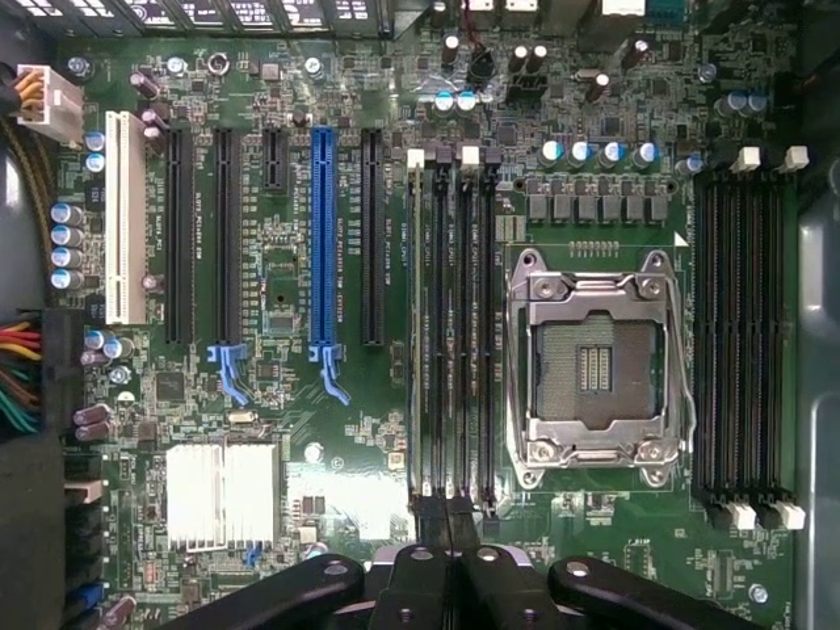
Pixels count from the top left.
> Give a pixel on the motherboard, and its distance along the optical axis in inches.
<394, 433>, 9 in
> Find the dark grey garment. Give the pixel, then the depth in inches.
This image doesn't seem to have a dark grey garment in it.
